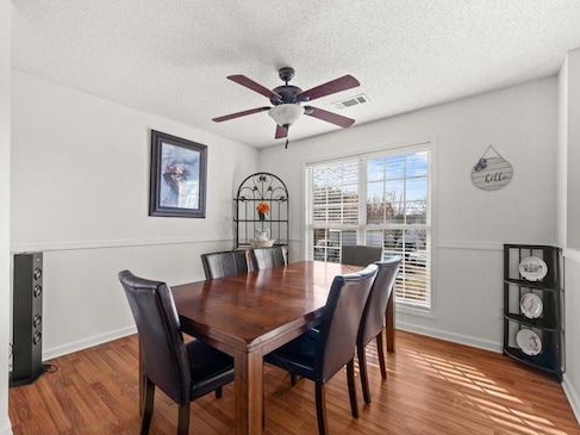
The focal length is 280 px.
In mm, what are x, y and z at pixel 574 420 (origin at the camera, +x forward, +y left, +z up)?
(1802, -1712, -1234)

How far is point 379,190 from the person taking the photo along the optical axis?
3550mm

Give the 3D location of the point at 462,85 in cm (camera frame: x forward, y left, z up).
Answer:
(269, -152, 118)

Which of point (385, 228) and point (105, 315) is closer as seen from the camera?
point (105, 315)

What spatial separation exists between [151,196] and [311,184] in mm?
2162

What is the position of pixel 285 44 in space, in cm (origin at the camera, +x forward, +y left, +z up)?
(195, 5, 116)

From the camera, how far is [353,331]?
1.63m

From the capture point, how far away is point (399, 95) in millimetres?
2850

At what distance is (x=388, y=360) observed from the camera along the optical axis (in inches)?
98.6

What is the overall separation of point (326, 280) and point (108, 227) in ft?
7.40

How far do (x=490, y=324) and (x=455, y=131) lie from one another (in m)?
1.90

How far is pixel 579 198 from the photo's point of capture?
214 centimetres

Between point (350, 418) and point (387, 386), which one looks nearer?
point (350, 418)

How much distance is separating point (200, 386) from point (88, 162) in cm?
245

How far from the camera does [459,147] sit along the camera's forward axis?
2.99 m

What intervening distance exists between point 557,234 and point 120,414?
11.7ft

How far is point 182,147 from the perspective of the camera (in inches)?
136

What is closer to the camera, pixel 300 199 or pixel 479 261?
pixel 479 261

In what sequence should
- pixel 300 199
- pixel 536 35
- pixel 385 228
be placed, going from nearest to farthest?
pixel 536 35, pixel 385 228, pixel 300 199

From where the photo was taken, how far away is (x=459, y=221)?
2.98 metres

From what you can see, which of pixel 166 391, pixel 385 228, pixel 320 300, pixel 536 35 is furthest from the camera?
pixel 385 228

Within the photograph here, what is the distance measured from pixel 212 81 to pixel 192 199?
5.24 feet

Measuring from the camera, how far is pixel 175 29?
70.1 inches
